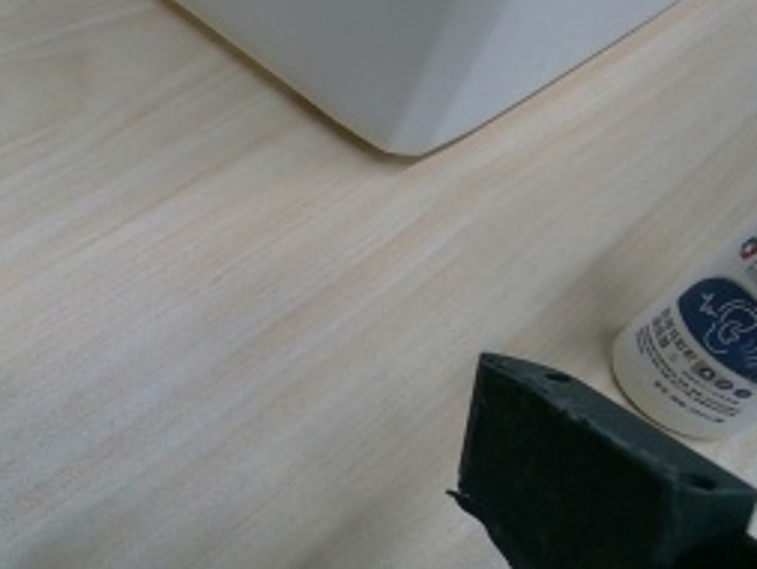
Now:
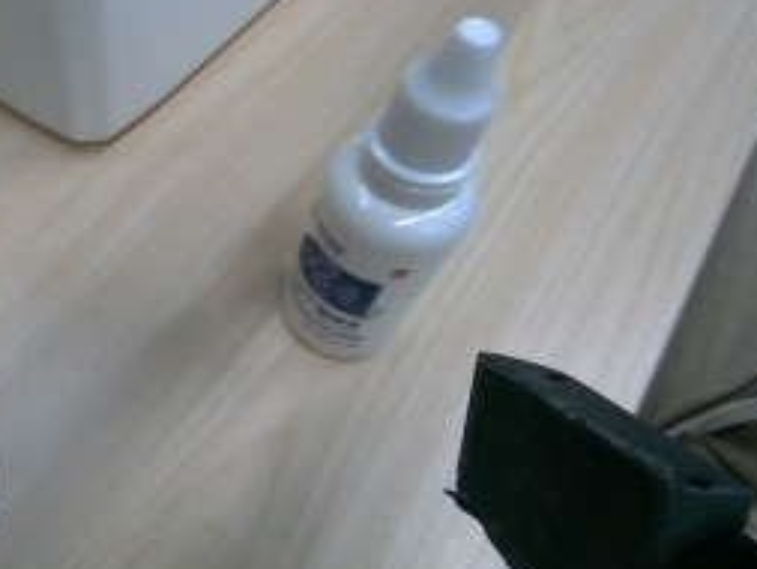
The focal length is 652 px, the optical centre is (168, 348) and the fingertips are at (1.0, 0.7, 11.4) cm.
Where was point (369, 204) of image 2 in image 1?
out of view
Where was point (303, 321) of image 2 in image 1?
[656, 381]
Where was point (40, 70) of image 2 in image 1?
[387, 65]
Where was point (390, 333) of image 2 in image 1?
out of view
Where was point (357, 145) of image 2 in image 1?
out of view
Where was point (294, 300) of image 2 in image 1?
[650, 355]
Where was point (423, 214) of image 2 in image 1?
out of view
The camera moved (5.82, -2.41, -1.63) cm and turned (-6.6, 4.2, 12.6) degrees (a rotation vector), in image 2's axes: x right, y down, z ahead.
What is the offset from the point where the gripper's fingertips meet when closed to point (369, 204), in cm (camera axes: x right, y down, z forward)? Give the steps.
Match in image 1: out of view, so can't triangulate
Estimated depth ≈ 12.3 cm
Right of the camera = (x − centre x) × depth / focal length = (369 − 168) × 12.3 / 652 = 3.8 cm
Down from the camera = (y − centre y) × depth / focal length = (204 − 348) × 12.3 / 652 = -2.7 cm
Offset = (right, down, depth) − fingertips = (3.8, -2.7, 12.3) − (1.0, 0.7, 11.4) = (2.8, -3.4, 0.9) cm
Would the fingertips close on that exact spot? no
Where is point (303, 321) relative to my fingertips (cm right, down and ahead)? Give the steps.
Match in image 1: (656, 381)
Lens distortion: small
With the camera's turn undone = (656, 381) rotated by (6.6, -4.2, -12.6) degrees = (577, 209)
Shift in x = 577 − 303 = 274 px
Pixels from centre = 577 − 168 = 409 px
Depth = (focal length × move right − pixels from centre × move ahead) / shift = (652 × 5.82 − 409 × (-1.63)) / 274 = (3794.64 − (-666.67)) / 274 = 4461.31 / 274 = 16.3 cm
Right of the camera = (x − centre x) × depth / focal length = (303 − 168) × 16.3 / 652 = 3.4 cm
Down from the camera = (y − centre y) × depth / focal length = (321 − 348) × 16.3 / 652 = -0.7 cm
Offset = (right, down, depth) − fingertips = (3.4, -0.7, 16.3) − (1.0, 0.7, 11.4) = (2.4, -1.4, 4.9) cm
Would the fingertips close on that exact spot? no
